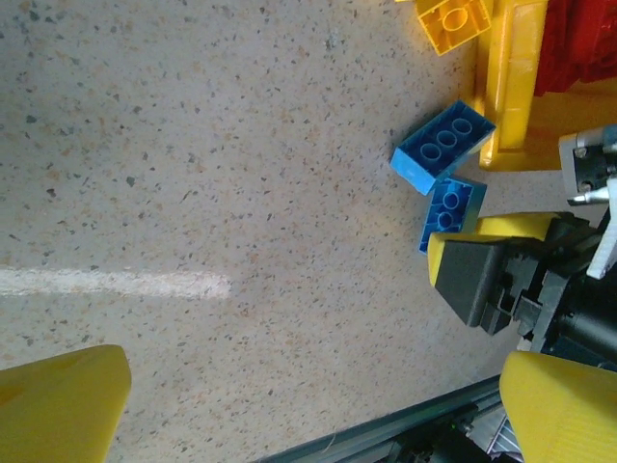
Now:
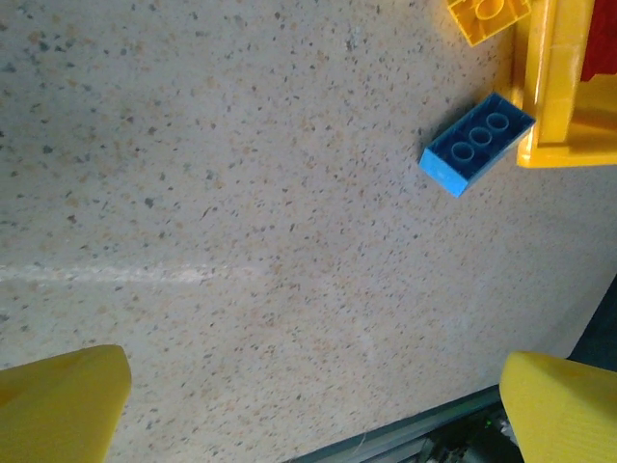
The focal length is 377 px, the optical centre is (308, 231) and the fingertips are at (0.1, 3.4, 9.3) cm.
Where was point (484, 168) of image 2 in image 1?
[450, 167]
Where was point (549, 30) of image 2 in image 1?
[507, 44]
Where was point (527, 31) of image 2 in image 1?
[488, 45]
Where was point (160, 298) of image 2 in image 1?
[137, 280]
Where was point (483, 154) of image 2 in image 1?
[449, 155]
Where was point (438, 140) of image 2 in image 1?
[408, 141]
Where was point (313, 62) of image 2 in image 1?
[294, 57]
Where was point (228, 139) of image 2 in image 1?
[211, 124]
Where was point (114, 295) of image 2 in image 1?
[91, 274]
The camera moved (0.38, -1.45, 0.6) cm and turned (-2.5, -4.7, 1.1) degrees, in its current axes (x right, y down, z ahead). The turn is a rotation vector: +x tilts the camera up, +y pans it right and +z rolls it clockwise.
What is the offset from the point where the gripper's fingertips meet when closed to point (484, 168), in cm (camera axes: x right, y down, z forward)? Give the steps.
Match in image 1: (450, 167)
Lens distortion: small
Corrected for the turn = (450, 167) rotated by (2.5, 4.7, -1.1) degrees = (486, 144)
Disparity in y = 144 - 168 = -24 px
Pixels from centre = 144 - 231 = -87 px
Depth = (focal length · move down - pixels from centre · move ahead) / disparity = (377 · (-1.45) - (-87) · 0.6) / (-24) = (-546.65 - (-52.2)) / (-24) = -494.45 / (-24) = 20.6 cm
Right of the camera = (x - centre x) · depth / focal length = (484 - 308) · 20.6 / 377 = 9.6 cm
Down from the camera = (y - centre y) · depth / focal length = (168 - 231) · 20.6 / 377 = -3.4 cm
From the fingertips = (right, down, depth) - fingertips = (9.6, -3.4, 20.6) - (0.1, 3.4, 9.3) = (9.5, -6.8, 11.3) cm
Between the fingers? no
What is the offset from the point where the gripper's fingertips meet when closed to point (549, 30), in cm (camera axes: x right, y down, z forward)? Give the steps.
Match in image 1: (507, 44)
Lens distortion: small
Corrected for the turn = (507, 44) rotated by (2.5, 4.7, -1.1) degrees = (550, 9)
Disparity in y = 9 - 30 = -21 px
Pixels from centre = 9 - 231 = -222 px
Depth = (focal length · move down - pixels from centre · move ahead) / disparity = (377 · (-1.45) - (-222) · 0.6) / (-21) = (-546.65 - (-133.2)) / (-21) = -413.45 / (-21) = 19.7 cm
Right of the camera ≈ 12.8 cm
Down from the camera ≈ -10.6 cm
From the fingertips = (right, down, depth) - fingertips = (12.8, -10.6, 19.7) - (0.1, 3.4, 9.3) = (12.7, -14.0, 10.4) cm
Between the fingers? no
